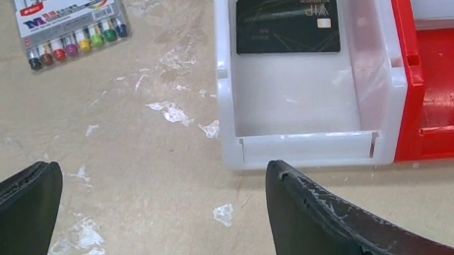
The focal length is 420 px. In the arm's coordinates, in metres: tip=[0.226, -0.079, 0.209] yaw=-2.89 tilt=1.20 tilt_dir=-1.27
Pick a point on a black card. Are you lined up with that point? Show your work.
Black card: pixel (291, 24)
Going straight down, the gripper lands at: (206, 220)
Error right in the picture ≈ 0.078 m
Error up in the picture ≈ 0.162 m
Picture right, in the arm's axes = (cos(yaw), sin(yaw)) = (cos(-2.89), sin(-2.89)) = (-0.969, -0.249)
Picture up, in the arm's axes = (-sin(yaw), cos(yaw)) = (0.249, -0.969)
Move = error right · picture right + error up · picture up = 0.078 · (-0.969, -0.249) + 0.162 · (0.249, -0.969) = (-0.035, -0.176) m
New position = tip + move = (0.226, -0.079) + (-0.035, -0.176) = (0.191, -0.255) m
Length of the move = √((-0.035)² + (-0.176)²) = 0.179 m
Lined up (within 0.02 m)? 0.179 ≥ 0.02, so no
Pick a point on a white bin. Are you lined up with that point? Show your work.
White bin: pixel (308, 104)
Going straight down, the gripper lands at: (206, 220)
Error right in the picture ≈ 0.086 m
Error up in the picture ≈ 0.090 m
Picture right, in the arm's axes = (cos(yaw), sin(yaw)) = (cos(-2.89), sin(-2.89)) = (-0.969, -0.249)
Picture up, in the arm's axes = (-sin(yaw), cos(yaw)) = (0.249, -0.969)
Move = error right · picture right + error up · picture up = 0.086 · (-0.969, -0.249) + 0.090 · (0.249, -0.969) = (-0.061, -0.109) m
New position = tip + move = (0.226, -0.079) + (-0.061, -0.109) = (0.165, -0.188) m
Length of the move = √((-0.061)² + (-0.109)²) = 0.125 m
Lined up (within 0.02 m)? 0.125 ≥ 0.02, so no
